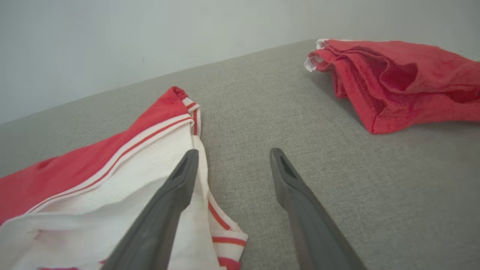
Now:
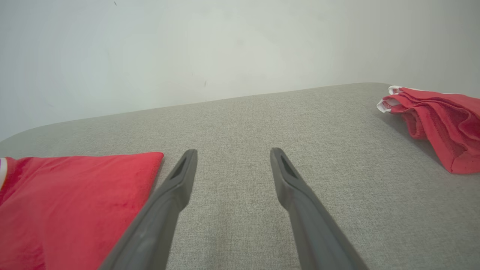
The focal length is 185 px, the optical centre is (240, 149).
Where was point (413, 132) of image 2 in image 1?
[336, 91]
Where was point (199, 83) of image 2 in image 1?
[136, 62]
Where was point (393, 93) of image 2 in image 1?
[321, 47]
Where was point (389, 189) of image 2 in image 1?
[298, 162]
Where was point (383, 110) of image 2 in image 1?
[310, 69]
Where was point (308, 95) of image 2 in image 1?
[244, 61]
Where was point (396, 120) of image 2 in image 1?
[326, 78]
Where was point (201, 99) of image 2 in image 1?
[143, 80]
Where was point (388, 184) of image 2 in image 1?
[298, 156]
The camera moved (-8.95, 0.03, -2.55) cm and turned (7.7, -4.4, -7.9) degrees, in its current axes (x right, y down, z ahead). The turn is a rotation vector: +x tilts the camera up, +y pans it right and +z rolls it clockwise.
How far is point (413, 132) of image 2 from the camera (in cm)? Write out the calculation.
Match in image 1: (336, 91)
Lens distortion: too large to triangulate
Estimated depth ≈ 22.9 cm
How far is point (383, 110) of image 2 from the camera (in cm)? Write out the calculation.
Match in image 1: (310, 69)
Lens distortion: small
Corrected for the turn = (310, 69) rotated by (-7.7, 4.4, 7.9) degrees = (332, 106)
Parallax in x = 332 − 383 = -51 px
Pixels from centre = 332 − 240 = 92 px
Depth = (focal length × move right − pixels from centre × move ahead) ÷ parallax = (185 × (-8.95) − 92 × (-2.55)) ÷ (-51) = (-1655.75 − (-234.6)) ÷ (-51) = -1421.15 ÷ (-51) = 27.9 cm
